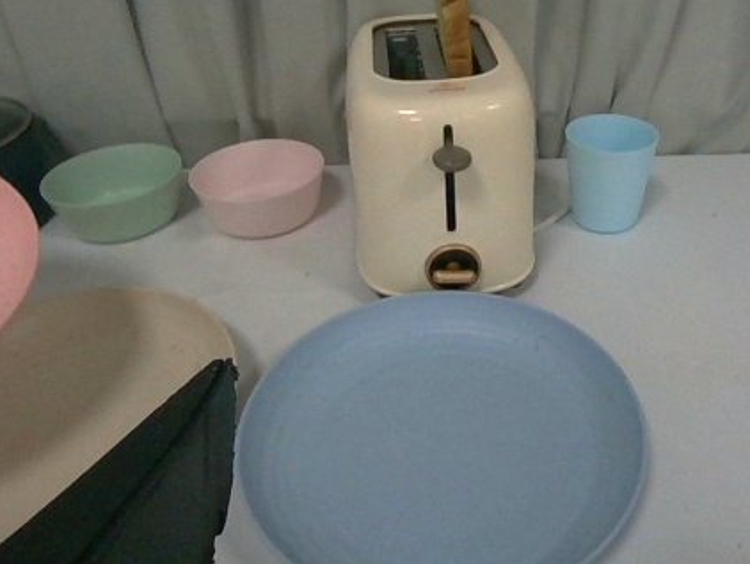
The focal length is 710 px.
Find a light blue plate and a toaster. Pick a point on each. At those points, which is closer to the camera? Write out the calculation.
Light blue plate: pixel (441, 449), depth ≈ 40.5 cm
Toaster: pixel (441, 146), depth ≈ 45.4 cm
Compare the depths: 40.5 < 45.4
Closer: light blue plate
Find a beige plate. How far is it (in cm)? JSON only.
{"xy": [89, 360], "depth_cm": 47.4}
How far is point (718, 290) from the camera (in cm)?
53.5
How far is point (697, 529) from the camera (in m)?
0.362
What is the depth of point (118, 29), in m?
0.630
